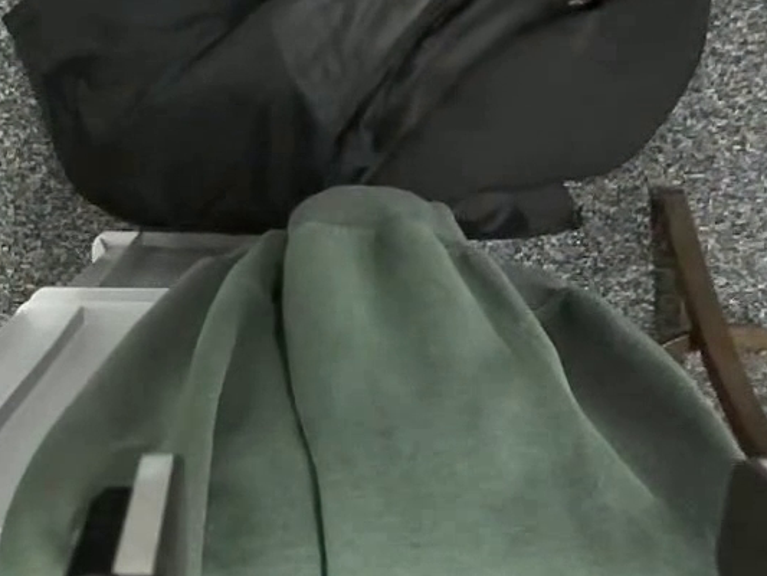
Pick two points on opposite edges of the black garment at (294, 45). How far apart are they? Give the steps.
Real size: about 62.8 cm
Opposite edges: (16, 45), (701, 45)
Size in the image = 701 - 16 = 685 px
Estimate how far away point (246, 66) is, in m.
0.798
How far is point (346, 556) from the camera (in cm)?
33.1
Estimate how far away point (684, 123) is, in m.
1.004
